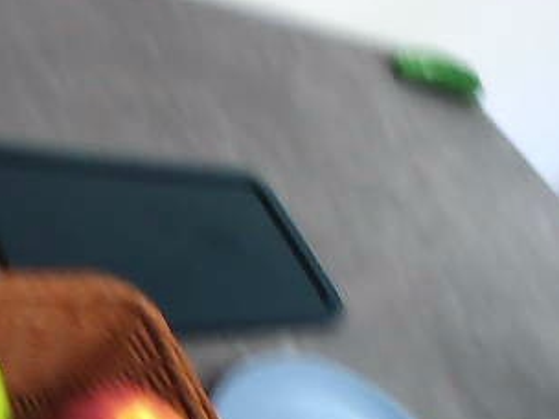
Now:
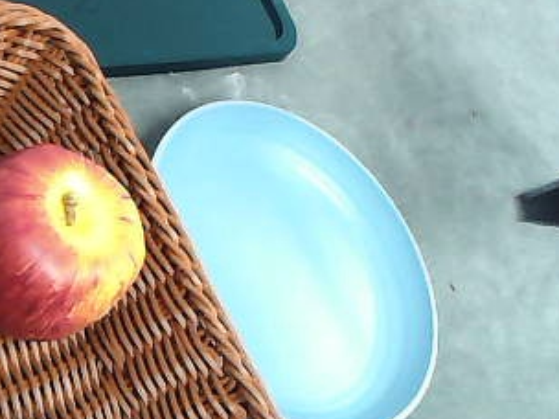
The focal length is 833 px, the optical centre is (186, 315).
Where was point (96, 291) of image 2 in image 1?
out of view
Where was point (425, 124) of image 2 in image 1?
[471, 386]
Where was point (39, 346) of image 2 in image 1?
out of view
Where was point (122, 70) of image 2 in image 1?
[186, 334]
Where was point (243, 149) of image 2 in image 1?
[296, 403]
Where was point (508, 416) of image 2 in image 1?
out of view
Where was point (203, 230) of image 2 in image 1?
out of view
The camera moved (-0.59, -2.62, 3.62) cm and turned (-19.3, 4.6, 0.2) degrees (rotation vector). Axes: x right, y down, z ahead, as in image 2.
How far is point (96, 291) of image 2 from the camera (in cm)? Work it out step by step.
In image 1: out of view, so can't triangulate
Estimated depth ≈ 30.9 cm
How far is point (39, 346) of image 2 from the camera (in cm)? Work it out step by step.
In image 1: out of view, so can't triangulate
Estimated depth ≈ 35.6 cm
